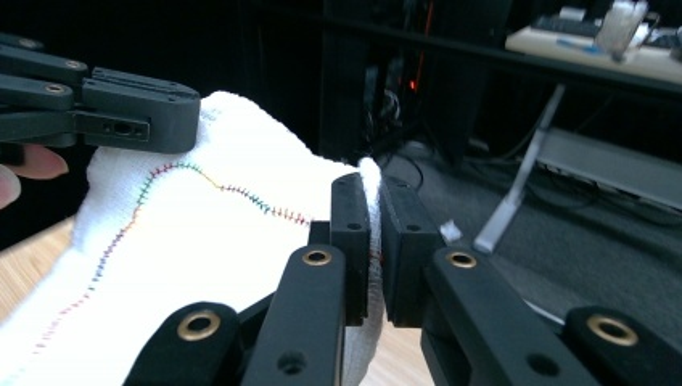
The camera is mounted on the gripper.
Query: Estimate the camera's range to point <483, 198>. [m] No need to be exact. Number only.
Result: 1.6
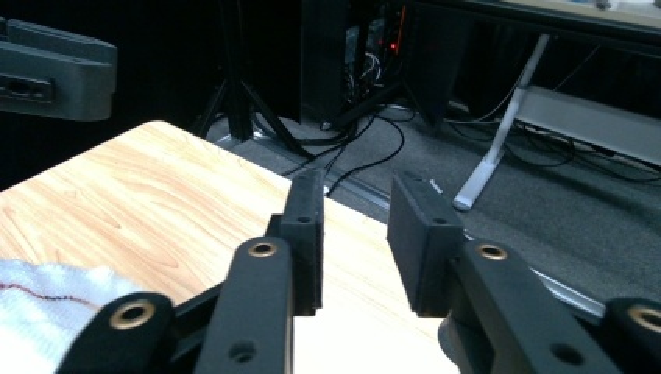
Query: Estimate the camera's range to point <105, 218>. [m] No need to be exact. Number only.
Result: 0.4
